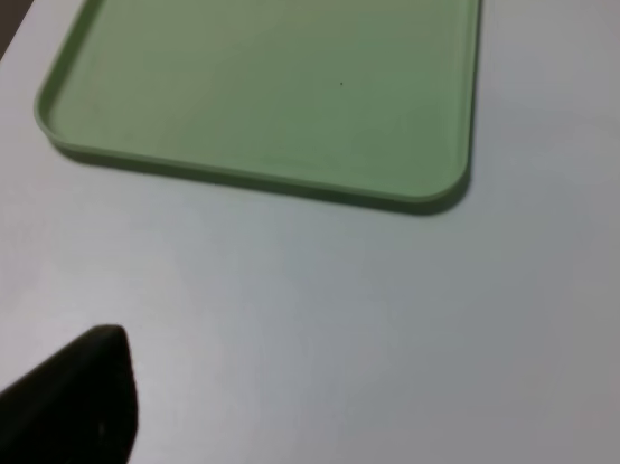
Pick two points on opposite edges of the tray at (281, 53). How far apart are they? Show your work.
Actual size ≈ 27.0 cm
Edge pixels: (65, 43), (475, 72)
Size in the image = √((475 − 65)² + (72 − 43)²) = 411 px
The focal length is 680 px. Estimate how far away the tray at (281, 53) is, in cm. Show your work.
Distance = focal length × actual size ÷ size in the image = 680 × 27.0 ÷ 411 = 44.7 cm
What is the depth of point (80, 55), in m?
0.448
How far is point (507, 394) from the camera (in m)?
0.349
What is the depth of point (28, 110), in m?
0.425
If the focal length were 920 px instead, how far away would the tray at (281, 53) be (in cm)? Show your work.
Distance = focal length × actual size ÷ size in the image = 920 × 27.0 ÷ 411 = 60.4 cm
